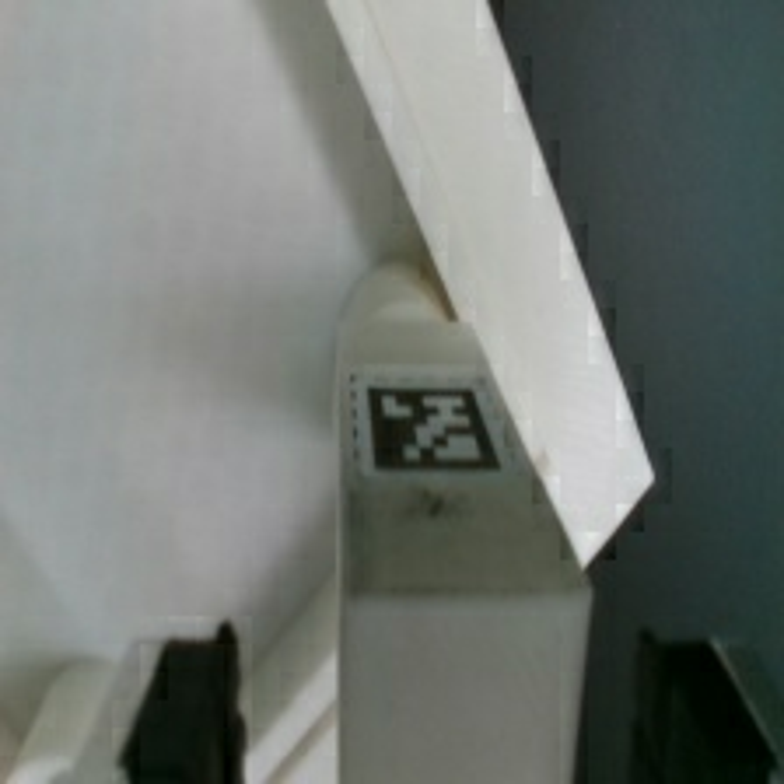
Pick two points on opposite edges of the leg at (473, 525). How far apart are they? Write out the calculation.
True size ≈ 3.0 cm
Opposite edges: (341, 525), (561, 525)
Apparent size = 561 - 341 = 220 px
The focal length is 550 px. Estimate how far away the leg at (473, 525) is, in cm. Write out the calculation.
Depth = focal length × true size / apparent size = 550 × 3.0 / 220 = 7.5 cm
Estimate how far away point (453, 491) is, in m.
0.081
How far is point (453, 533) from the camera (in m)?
0.074
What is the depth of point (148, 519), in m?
0.159
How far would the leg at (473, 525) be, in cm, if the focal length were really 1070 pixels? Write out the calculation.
Depth = focal length × true size / apparent size = 1070 × 3.0 / 220 = 14.6 cm
